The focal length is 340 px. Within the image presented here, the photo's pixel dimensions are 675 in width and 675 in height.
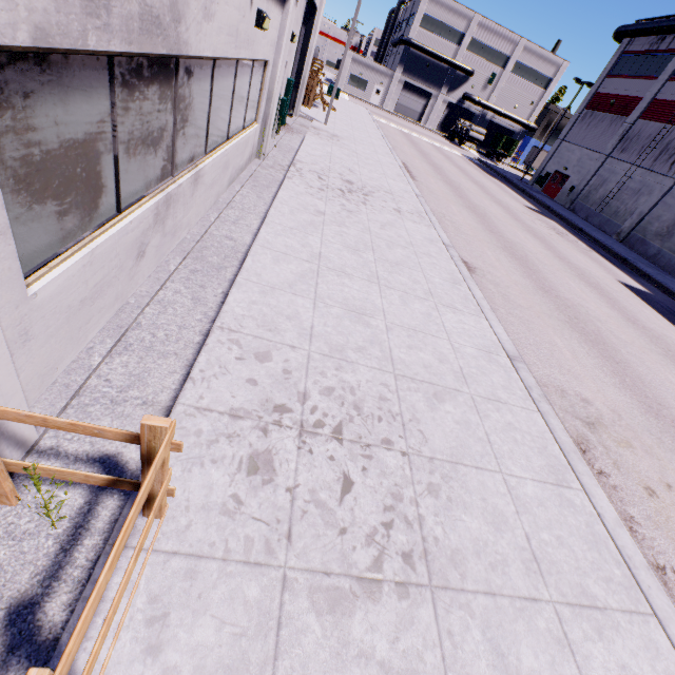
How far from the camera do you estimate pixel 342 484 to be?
128 inches

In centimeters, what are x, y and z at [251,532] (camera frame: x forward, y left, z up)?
(267, 68, -154)

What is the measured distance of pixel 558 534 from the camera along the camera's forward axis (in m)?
3.67

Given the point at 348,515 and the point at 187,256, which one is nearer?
the point at 348,515

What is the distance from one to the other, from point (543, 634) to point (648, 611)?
56.8 inches

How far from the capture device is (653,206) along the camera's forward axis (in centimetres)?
2497

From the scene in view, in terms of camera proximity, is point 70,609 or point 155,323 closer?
point 70,609

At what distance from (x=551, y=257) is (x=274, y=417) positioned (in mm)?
16093

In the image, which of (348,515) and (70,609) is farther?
(348,515)

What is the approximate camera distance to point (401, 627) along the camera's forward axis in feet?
8.34

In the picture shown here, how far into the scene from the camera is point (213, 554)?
2480 mm

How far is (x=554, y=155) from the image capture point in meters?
37.0

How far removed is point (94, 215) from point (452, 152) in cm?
4489

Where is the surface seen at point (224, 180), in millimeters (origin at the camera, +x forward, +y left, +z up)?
(7352, 2470, 3412)

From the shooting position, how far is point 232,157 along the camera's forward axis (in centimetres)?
752

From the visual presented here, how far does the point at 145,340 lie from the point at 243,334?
1.10 m

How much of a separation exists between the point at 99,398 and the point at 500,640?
405 centimetres

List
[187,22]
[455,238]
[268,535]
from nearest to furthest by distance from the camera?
[268,535], [187,22], [455,238]

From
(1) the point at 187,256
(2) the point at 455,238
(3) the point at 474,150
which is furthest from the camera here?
(3) the point at 474,150

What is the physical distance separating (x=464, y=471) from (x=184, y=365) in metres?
3.43

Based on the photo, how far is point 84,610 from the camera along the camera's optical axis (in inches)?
49.4

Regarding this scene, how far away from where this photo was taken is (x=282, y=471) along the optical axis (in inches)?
123

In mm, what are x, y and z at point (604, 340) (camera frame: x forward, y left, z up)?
(9531, -7551, -74)
